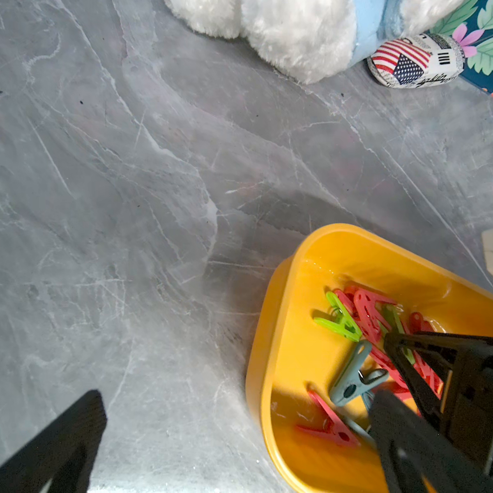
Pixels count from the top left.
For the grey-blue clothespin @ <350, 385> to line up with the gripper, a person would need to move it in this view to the left.
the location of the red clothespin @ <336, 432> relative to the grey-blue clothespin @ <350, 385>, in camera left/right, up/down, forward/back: 0.017m left, 0.028m down and 0.015m back
